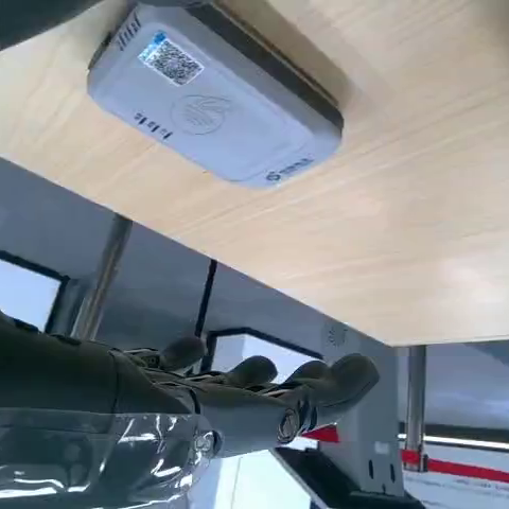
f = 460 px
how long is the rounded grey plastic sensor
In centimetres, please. About 12.2 centimeters
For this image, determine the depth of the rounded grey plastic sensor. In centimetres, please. About 21.6 centimeters
